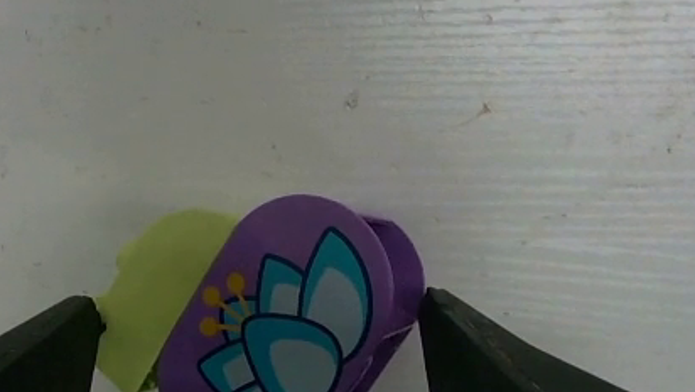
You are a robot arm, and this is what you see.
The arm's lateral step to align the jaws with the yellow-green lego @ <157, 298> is 22 mm to the left.
